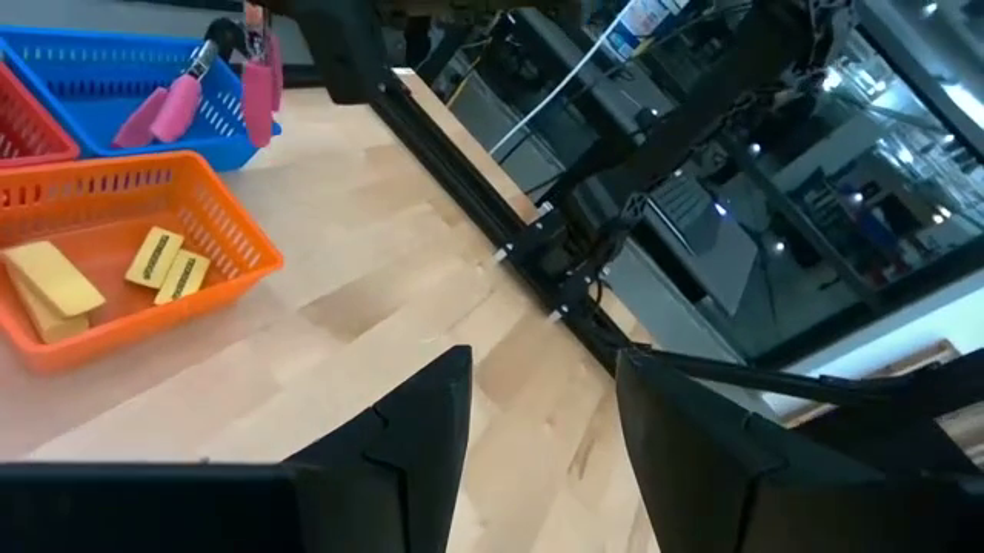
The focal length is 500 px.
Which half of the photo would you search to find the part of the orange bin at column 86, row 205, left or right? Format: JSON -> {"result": "left"}
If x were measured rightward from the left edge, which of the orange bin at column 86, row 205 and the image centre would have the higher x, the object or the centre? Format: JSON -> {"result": "the centre"}
